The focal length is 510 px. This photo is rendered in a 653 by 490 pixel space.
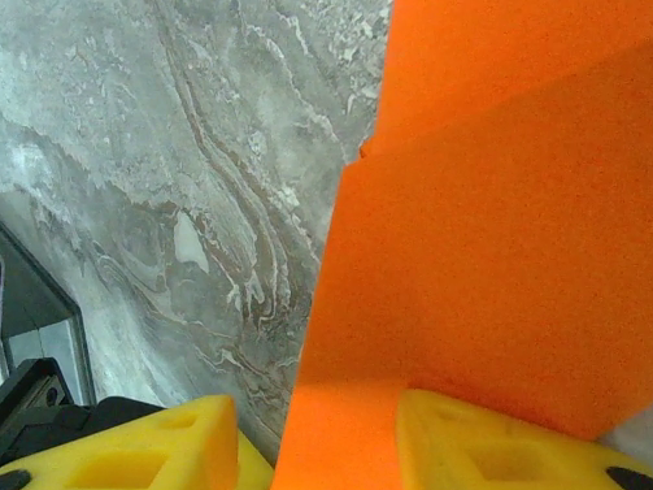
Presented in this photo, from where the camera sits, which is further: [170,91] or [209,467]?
[170,91]

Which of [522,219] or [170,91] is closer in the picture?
[522,219]

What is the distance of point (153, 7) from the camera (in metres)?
0.138

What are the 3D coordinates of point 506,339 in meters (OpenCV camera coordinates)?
(0.026, 0.013, 0.073)

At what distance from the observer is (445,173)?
73 millimetres

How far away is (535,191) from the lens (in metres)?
0.065

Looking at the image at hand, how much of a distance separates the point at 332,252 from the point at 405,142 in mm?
25

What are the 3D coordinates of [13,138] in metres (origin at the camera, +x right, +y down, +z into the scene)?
(-0.200, -0.068, 0.314)

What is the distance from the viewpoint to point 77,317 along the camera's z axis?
0.282 meters

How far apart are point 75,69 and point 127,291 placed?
0.305ft

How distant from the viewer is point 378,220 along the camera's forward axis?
0.083m

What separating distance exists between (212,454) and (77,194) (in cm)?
19.8

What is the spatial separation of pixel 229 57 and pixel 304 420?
0.084 metres

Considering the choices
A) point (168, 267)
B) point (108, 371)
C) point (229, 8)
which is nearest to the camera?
point (229, 8)

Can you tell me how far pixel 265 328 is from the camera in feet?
0.439

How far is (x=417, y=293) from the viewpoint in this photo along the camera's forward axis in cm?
8.1

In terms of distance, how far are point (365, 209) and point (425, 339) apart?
0.023m

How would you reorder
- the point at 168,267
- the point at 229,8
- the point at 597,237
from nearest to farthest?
1. the point at 597,237
2. the point at 229,8
3. the point at 168,267

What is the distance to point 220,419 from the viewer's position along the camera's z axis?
0.081m

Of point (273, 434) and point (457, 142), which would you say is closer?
point (457, 142)

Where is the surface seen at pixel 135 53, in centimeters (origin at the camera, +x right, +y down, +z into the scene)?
(-6.0, -6.0, 15.4)

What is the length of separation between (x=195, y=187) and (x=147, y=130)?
0.106ft

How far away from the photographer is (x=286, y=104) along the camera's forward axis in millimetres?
106
